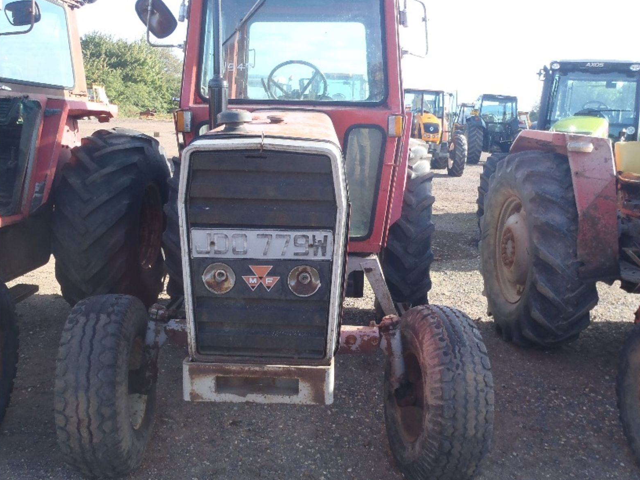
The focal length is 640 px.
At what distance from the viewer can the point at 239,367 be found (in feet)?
8.67

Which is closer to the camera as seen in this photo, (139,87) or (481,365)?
(481,365)

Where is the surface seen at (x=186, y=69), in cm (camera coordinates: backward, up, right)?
(-370, 98, -76)

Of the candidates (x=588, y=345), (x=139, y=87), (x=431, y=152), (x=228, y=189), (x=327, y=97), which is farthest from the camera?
(x=139, y=87)

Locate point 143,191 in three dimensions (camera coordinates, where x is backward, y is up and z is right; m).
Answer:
(-4.34, 0.33, -1.18)

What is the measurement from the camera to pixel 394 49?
363cm

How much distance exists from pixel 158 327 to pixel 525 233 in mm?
2514

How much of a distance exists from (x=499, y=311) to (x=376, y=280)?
4.61 ft

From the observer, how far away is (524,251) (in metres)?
4.27

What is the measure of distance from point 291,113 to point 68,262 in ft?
5.55

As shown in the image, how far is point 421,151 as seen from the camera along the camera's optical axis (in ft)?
16.0

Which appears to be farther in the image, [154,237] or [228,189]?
[154,237]

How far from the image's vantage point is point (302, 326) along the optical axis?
2734 mm

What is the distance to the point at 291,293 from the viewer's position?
2.69m

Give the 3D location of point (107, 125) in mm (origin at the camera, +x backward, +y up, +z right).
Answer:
(-22941, 4038, -7520)

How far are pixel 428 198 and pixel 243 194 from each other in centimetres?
193

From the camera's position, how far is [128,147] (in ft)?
14.3

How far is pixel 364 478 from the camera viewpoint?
2909 mm

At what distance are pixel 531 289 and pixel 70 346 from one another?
2.66 metres

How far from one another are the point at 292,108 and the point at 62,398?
1893mm

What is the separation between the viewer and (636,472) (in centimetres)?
302

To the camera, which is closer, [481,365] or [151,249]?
[481,365]

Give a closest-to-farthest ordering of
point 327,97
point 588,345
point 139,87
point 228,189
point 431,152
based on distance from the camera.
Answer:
point 228,189
point 327,97
point 588,345
point 431,152
point 139,87
